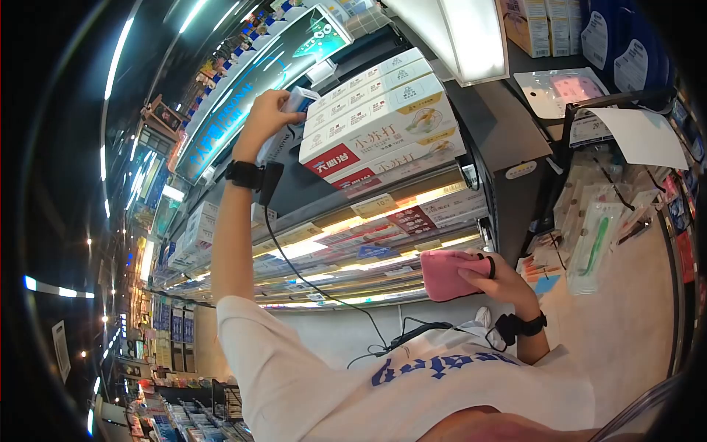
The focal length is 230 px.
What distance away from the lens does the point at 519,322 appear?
0.312 metres

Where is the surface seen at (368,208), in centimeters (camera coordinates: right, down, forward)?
(-0.2, -2.8, 35.6)

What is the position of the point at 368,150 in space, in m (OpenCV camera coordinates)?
(-0.001, -0.090, 0.258)

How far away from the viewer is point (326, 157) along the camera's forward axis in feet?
0.866

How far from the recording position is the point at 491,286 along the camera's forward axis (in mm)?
301

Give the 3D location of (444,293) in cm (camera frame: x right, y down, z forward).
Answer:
(13.1, 11.6, 36.6)

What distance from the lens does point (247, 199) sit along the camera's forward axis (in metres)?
0.294

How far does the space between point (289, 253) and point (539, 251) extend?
70.2 cm

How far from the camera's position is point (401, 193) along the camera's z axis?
0.330 metres

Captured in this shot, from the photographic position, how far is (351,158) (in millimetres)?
269

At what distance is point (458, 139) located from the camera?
0.806ft

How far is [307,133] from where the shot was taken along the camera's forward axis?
0.281 metres

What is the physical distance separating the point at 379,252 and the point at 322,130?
0.367 meters

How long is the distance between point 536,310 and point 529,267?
41.7cm

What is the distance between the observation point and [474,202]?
405 mm

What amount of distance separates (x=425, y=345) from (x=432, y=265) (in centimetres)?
20.2

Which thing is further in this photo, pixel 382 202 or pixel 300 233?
pixel 300 233

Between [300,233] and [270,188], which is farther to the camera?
[300,233]

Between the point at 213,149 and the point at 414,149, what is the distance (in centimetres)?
81.8

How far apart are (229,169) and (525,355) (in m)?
0.587
